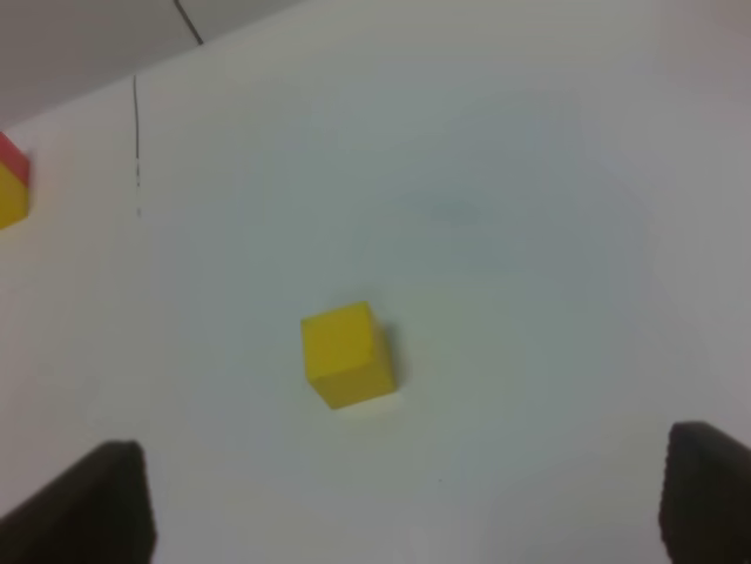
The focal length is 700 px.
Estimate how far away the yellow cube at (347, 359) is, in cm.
41.9
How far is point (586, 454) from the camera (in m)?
0.372
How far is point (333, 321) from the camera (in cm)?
40.3
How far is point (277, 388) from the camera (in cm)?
44.4
